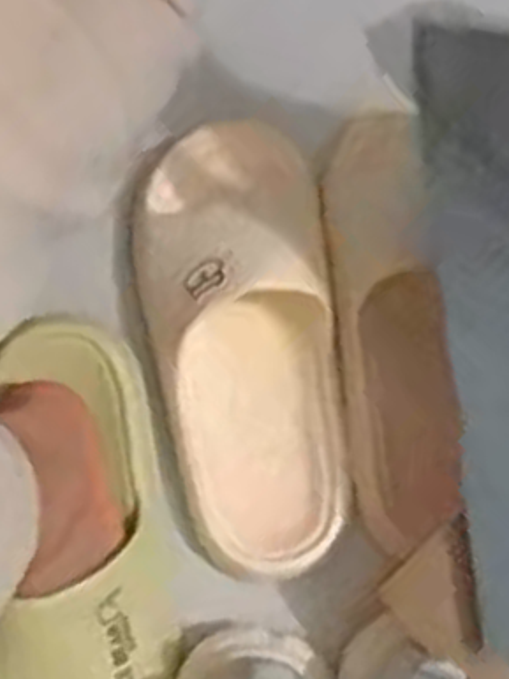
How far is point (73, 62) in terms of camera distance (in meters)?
0.429

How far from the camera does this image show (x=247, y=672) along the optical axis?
2.144ft

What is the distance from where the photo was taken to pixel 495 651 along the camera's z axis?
0.653 metres

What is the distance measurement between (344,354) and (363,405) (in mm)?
32

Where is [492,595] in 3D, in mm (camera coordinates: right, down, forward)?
(120, 129, 658)

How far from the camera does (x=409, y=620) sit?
0.664 metres

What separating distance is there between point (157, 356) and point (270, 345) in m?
0.066

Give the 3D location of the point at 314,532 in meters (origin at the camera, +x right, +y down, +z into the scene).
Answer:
(0.034, 0.110, 0.742)

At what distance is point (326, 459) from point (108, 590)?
0.151 m

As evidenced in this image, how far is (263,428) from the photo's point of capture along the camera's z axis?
2.470 feet

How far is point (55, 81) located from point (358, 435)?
1.245 ft

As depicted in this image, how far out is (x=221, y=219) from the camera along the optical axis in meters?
0.747

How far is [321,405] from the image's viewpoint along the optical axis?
2.480ft

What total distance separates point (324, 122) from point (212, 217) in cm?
10.9

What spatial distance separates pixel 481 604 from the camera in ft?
2.159

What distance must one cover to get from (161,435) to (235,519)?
6.4 centimetres

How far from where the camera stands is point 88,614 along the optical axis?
66.6cm

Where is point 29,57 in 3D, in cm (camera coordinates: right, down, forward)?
(-7.1, -8.9, 41.2)
